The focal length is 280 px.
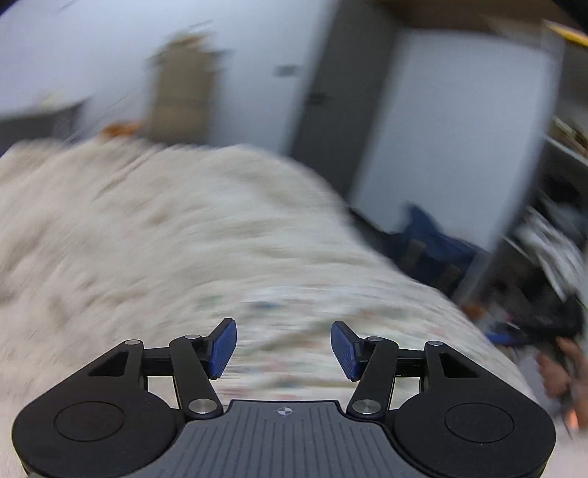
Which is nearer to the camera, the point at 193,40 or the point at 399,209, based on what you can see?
the point at 193,40

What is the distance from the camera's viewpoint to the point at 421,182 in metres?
1.89

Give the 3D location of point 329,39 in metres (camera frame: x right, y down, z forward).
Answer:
(0.373, -1.796, 1.674)

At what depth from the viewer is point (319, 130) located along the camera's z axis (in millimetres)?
2169

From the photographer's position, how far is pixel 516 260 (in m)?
1.02

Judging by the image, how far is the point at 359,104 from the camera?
2.14 m

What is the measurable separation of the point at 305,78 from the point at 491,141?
1470 mm

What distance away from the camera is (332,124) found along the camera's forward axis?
2172 mm

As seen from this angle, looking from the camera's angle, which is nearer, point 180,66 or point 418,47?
point 180,66

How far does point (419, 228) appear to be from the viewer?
1.41 m

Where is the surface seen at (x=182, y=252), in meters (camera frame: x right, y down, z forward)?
(-0.173, -0.016, 0.452)

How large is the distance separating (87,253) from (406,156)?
2246mm

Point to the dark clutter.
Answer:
(544, 294)

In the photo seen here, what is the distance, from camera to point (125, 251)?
511 mm

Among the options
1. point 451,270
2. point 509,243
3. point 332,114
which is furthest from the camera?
point 332,114

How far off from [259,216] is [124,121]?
1.68m

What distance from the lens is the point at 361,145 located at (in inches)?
94.65

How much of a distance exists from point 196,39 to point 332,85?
1212mm

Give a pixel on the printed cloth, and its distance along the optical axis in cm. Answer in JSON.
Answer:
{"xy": [283, 331], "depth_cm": 31.4}
